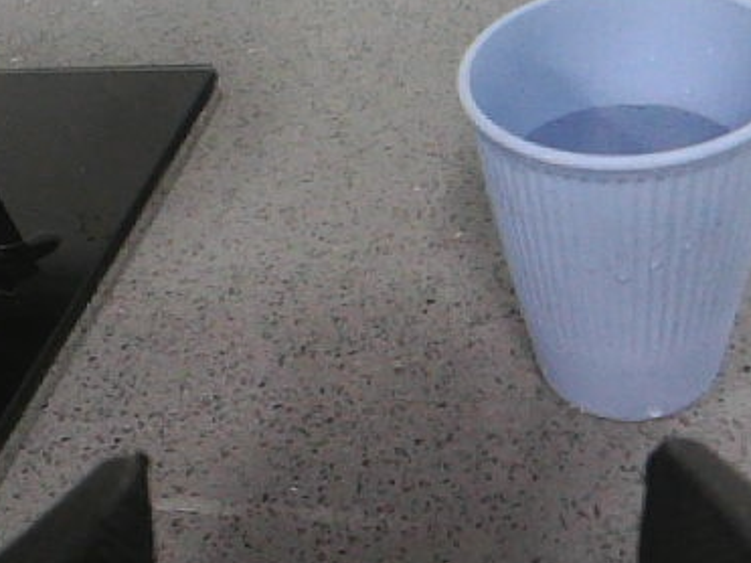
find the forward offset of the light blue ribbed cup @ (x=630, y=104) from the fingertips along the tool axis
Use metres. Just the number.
0.184
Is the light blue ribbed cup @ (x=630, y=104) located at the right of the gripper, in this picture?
Yes
